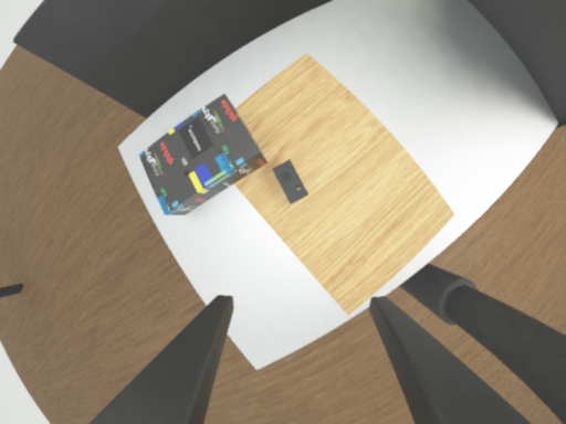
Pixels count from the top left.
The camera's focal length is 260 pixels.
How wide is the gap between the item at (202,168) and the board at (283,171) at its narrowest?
1.6cm
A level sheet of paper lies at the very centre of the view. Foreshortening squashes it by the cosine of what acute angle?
6 degrees
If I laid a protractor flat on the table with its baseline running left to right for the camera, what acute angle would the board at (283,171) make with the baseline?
63 degrees
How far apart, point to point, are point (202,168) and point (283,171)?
12.4cm
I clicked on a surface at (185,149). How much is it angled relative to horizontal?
0 degrees
